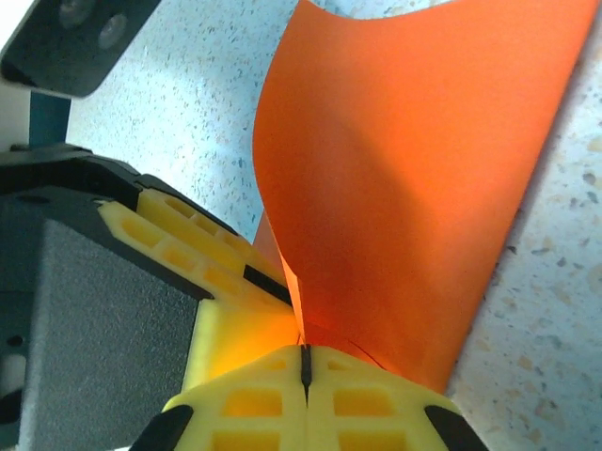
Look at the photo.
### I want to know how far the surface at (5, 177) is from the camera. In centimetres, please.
8.2 cm.

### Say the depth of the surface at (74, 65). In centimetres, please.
8.8 cm.

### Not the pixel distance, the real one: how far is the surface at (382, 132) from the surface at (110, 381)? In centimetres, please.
9.3 cm.

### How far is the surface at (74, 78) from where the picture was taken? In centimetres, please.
9.1 cm.

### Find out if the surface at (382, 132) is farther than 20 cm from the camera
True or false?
False.

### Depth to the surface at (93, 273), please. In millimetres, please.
73 mm.

